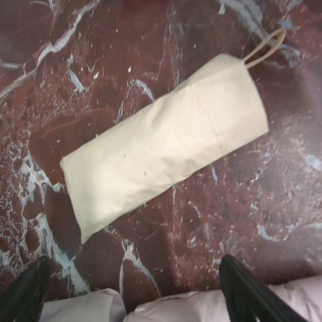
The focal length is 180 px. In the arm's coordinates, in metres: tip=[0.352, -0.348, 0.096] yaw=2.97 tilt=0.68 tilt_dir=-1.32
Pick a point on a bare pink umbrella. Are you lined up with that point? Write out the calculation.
Bare pink umbrella: pixel (185, 306)
Going straight down, the gripper lands at: (161, 229)
Gap right in the image ~ 0.020 m
Gap up in the image ~ -0.045 m
Image right, in the arm's axes = (cos(yaw), sin(yaw)) = (cos(2.97), sin(2.97)) = (-0.985, 0.171)
Image up, in the arm's axes = (-sin(yaw), cos(yaw)) = (-0.171, -0.985)
Move = gap right * image right + gap up * image up = 0.020 * (-0.985, 0.171) + (-0.045) * (-0.171, -0.985) = (-0.012, 0.048) m
Goal = tip + move = (0.352, -0.348) + (-0.012, 0.048) = (0.340, -0.300) m
Distance to move = sqrt((-0.012)**2 + 0.048**2) = 0.049 m
Lined up (within 0.02 m)? 0.049 >= 0.02, so no
